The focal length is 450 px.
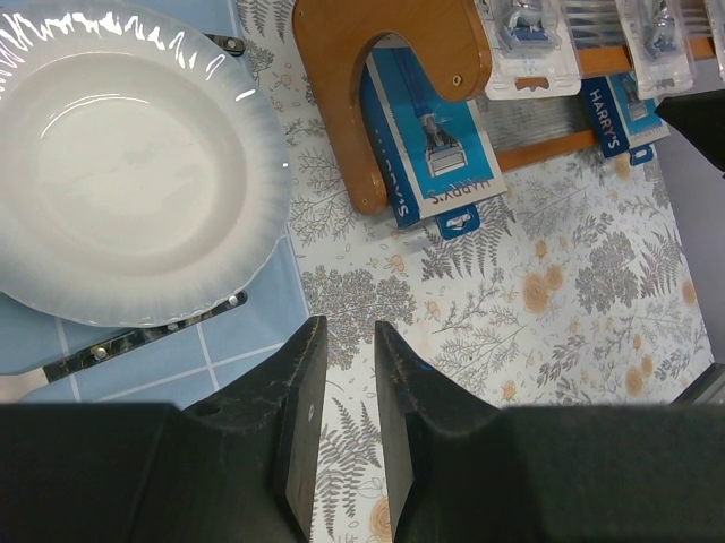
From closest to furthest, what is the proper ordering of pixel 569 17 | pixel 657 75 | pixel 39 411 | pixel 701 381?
pixel 39 411 → pixel 569 17 → pixel 657 75 → pixel 701 381

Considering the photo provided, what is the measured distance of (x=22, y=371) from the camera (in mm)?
263

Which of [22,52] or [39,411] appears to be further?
[22,52]

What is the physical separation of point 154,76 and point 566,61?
286mm

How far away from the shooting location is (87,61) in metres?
0.279

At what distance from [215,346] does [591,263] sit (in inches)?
19.01

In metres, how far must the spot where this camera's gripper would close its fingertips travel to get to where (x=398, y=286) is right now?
0.270

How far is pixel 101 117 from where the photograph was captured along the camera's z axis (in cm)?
29.4

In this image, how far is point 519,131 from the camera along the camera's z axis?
518 millimetres

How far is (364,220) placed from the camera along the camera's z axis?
405 mm

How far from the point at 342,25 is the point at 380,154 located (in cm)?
10.0

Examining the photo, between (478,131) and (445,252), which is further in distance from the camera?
(445,252)

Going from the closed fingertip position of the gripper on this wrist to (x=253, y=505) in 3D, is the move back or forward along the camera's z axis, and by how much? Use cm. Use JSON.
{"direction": "back", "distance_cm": 9.4}

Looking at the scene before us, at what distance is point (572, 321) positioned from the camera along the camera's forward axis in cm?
53.8

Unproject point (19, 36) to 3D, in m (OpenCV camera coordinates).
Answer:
(-0.195, -0.140, 0.257)

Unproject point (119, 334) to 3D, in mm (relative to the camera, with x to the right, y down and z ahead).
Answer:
(-154, 39, 290)

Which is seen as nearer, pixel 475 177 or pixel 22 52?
pixel 22 52

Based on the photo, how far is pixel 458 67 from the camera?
26.1 centimetres

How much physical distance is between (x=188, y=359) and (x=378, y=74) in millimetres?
266

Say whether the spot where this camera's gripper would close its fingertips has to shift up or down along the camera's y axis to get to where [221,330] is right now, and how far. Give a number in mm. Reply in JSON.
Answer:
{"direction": "down", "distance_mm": 23}

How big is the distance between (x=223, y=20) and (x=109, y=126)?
133mm

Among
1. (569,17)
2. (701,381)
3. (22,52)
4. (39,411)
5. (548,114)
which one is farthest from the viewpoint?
(701,381)

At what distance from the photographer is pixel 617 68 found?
352mm

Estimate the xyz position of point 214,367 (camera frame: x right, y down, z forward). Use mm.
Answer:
(-100, 66, 319)

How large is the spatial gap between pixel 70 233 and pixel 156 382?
0.111 meters

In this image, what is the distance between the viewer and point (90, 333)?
0.283 meters

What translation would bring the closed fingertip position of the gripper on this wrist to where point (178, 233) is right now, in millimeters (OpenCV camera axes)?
(-121, -47, 161)
